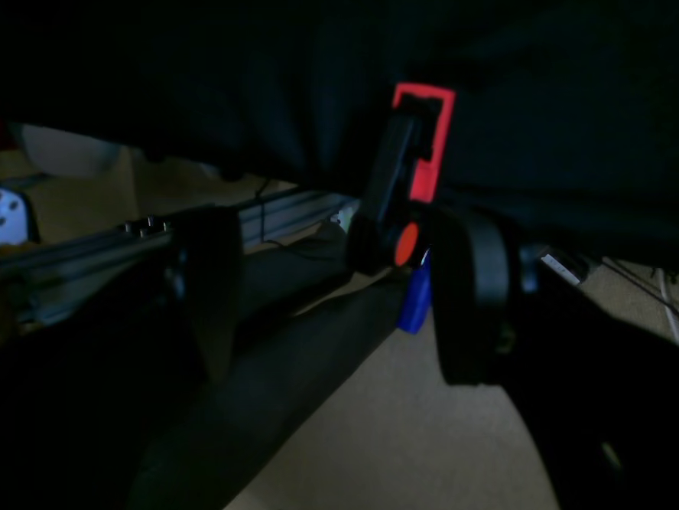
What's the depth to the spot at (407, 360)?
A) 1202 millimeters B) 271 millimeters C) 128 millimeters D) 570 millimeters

A

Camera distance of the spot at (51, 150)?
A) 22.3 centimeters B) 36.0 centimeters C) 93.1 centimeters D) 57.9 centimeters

C

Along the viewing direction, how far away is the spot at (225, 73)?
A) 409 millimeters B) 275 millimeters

B

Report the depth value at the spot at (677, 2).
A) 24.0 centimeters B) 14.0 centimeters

B

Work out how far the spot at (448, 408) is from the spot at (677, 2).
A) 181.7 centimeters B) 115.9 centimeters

B

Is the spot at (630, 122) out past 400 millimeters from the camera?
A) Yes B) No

B

